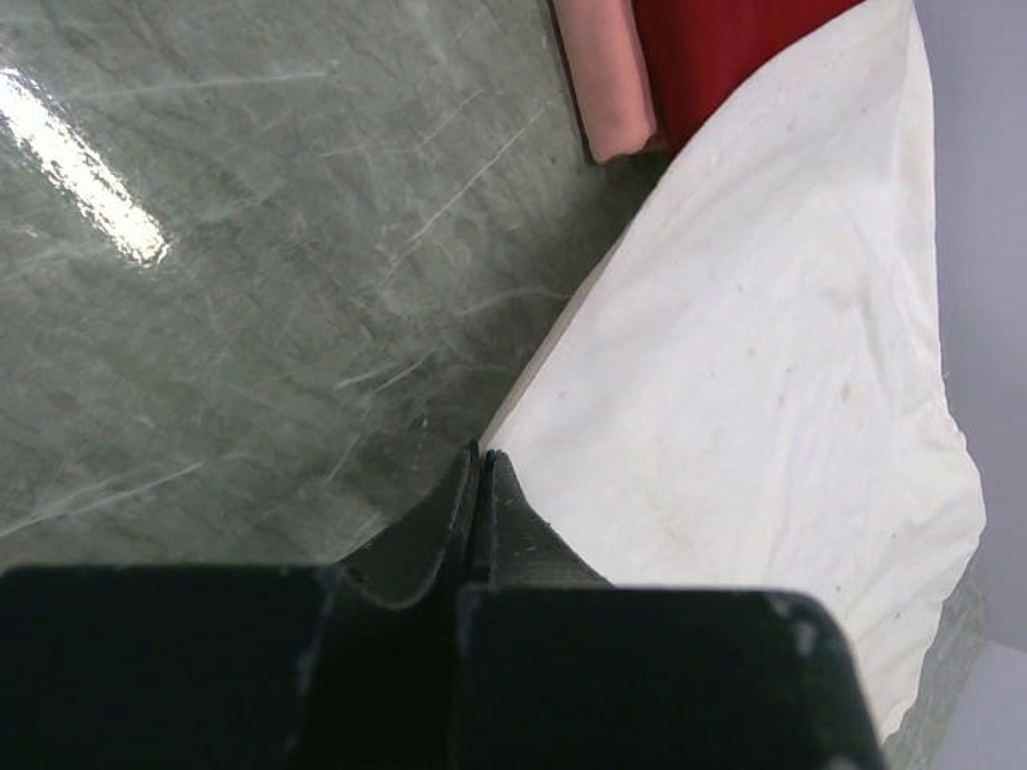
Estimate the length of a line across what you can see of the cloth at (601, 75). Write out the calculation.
Real size ≈ 2.8 cm
Opposite edges: (573, 82), (644, 66)
Apparent size = √((644 - 573)² + (82 - 66)²) = 73 px
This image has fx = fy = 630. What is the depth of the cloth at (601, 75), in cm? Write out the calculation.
Depth = focal length · real size / apparent size = 630 · 2.8 / 73 = 24.2 cm
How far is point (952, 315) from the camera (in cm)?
55.6
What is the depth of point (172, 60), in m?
0.17
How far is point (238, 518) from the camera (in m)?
0.20
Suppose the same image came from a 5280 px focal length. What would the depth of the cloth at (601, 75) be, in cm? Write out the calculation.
Depth = focal length · real size / apparent size = 5280 · 2.8 / 73 = 202.5 cm
